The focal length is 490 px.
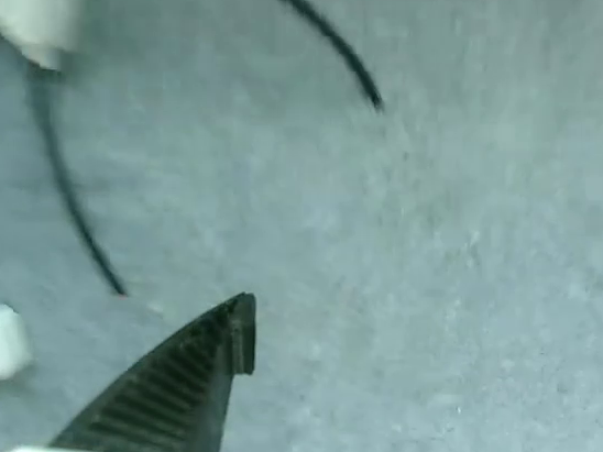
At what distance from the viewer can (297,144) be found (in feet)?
0.762

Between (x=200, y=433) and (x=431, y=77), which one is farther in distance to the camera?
(x=431, y=77)

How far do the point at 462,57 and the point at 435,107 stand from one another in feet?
0.081

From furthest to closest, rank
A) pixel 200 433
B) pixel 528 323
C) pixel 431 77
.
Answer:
1. pixel 528 323
2. pixel 431 77
3. pixel 200 433

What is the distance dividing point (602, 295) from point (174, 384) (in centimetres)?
22.8

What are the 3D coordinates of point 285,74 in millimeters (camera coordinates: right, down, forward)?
(-7, -70, 227)

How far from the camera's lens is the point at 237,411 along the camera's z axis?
26.1 centimetres

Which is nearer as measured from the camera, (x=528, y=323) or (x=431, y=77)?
(x=431, y=77)

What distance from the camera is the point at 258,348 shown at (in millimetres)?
254

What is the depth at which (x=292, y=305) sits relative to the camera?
247mm

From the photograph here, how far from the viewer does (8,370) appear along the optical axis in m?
0.243

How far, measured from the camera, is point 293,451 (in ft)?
0.871

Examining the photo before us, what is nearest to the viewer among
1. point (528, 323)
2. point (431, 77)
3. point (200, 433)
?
point (200, 433)

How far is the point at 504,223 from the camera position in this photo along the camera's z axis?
0.238 m

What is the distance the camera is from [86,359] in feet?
0.840

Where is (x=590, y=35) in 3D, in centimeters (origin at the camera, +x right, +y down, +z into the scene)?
(13.0, -8.6, 22.3)

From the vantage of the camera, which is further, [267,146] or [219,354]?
[267,146]

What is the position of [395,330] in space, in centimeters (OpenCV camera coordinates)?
(4.7, 5.2, 24.9)

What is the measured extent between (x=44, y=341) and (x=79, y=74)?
135 mm

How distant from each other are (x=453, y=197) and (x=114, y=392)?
18.6 cm

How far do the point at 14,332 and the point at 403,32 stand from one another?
23.4cm

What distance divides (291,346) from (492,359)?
0.332 feet

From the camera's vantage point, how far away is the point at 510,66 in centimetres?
22.6
